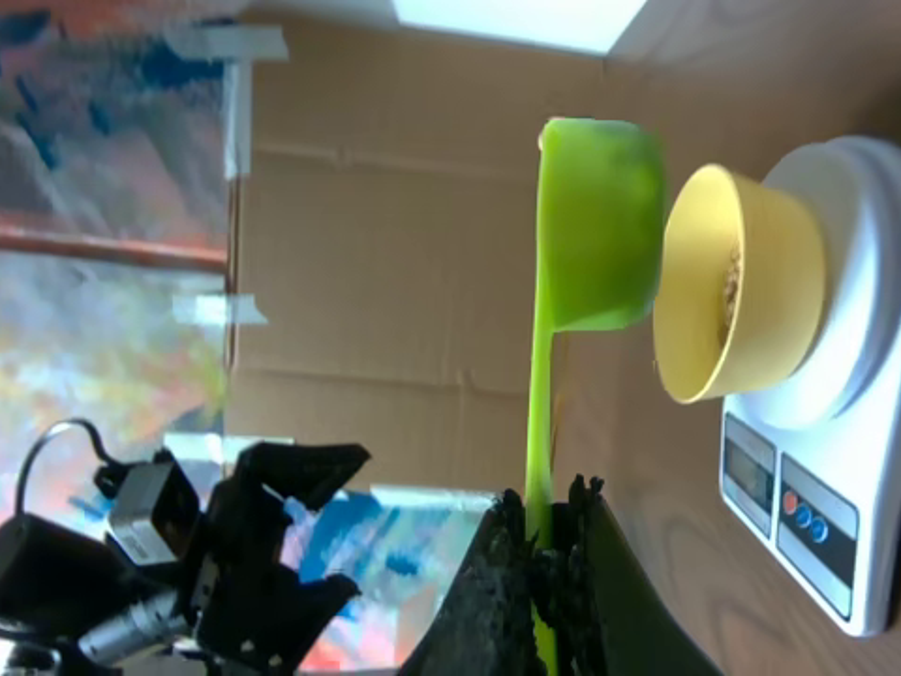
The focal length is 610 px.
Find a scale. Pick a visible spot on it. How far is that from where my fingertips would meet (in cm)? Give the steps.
Where the fingertips would meet: pixel (527, 558), depth ≈ 9.5 cm
Scale: pixel (821, 432), depth ≈ 28.7 cm
Forward = object depth - fingertip depth = 28.7 - 9.5 = 19.2 cm
Right of the fingertips ≈ 13.9 cm
Down from the fingertips ≈ 1.2 cm
Distance = sqrt(forward^2 + right^2 + down^2) = sqrt(19.2^2 + 13.9^2 + 1.2^2) = 23.7 cm
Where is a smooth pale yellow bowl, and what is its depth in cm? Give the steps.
Location: (757, 216)
Edges: (725, 394), (758, 182)
Span in the image = sqrt((758 - 725)^2 + (394 - 182)^2) = 215 px
Real span ≈ 9.6 cm
Distance from the camera = focal length * real span / span in the image = 610 * 9.6 / 215 = 27.2 cm
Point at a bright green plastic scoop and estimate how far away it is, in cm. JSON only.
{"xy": [599, 168], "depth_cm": 11.5}
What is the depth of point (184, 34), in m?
0.988
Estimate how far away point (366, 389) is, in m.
1.098
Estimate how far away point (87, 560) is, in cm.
36.2
